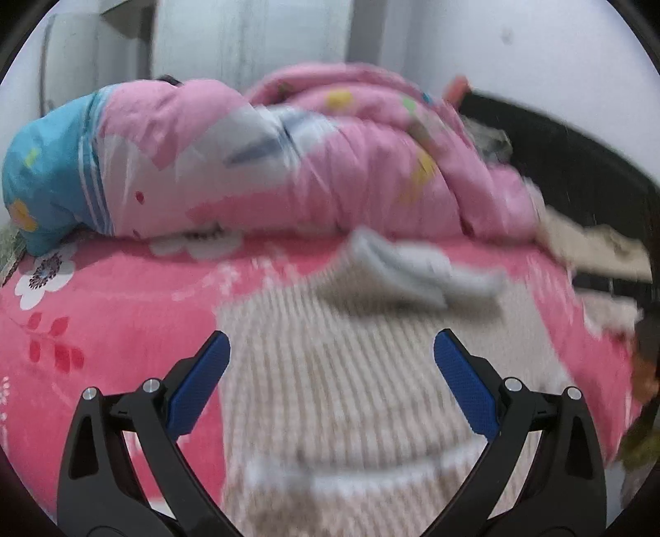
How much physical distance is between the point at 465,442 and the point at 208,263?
1.372ft

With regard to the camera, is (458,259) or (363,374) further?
(458,259)

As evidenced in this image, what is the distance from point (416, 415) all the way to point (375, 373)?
0.193 ft

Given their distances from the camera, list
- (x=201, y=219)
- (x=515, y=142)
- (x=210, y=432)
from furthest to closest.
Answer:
(x=515, y=142)
(x=201, y=219)
(x=210, y=432)

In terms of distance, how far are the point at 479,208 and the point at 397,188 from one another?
0.193 metres

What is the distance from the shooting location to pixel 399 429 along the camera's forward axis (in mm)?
182

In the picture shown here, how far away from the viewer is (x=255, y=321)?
0.817 feet

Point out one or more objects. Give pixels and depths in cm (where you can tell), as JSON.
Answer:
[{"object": "dark headboard", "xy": [577, 165]}, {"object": "tan-and-white checked knit garment", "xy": [350, 372], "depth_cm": 22.4}, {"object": "rumpled pink quilt", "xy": [309, 165], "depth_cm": 35.5}]

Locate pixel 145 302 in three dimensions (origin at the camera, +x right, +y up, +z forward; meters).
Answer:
(-0.267, -0.056, 0.290)

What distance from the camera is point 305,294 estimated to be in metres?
0.306

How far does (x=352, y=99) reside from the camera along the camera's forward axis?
41.9 cm

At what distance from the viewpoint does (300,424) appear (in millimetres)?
179

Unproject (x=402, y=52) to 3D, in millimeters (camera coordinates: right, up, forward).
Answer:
(738, 2186, 1875)

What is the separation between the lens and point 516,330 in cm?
26.9

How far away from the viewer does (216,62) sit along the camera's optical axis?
1.381 meters

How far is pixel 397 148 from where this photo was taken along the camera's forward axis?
15.43 inches

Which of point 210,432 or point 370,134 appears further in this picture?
point 370,134

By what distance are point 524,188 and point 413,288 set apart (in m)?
0.605
